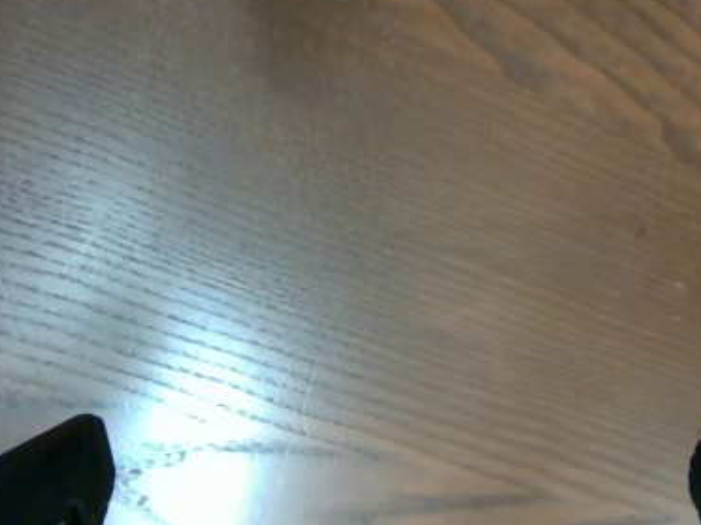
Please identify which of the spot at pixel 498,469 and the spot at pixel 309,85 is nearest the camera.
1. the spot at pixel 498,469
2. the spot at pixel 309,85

2. the spot at pixel 309,85

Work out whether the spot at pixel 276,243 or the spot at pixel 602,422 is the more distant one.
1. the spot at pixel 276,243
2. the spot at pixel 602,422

2. the spot at pixel 602,422

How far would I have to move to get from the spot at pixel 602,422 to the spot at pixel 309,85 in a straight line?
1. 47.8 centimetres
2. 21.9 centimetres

2. 21.9 centimetres

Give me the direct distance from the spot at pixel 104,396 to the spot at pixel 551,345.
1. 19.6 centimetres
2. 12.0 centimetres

1. 19.6 centimetres

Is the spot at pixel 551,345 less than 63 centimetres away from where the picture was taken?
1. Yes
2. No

1. Yes

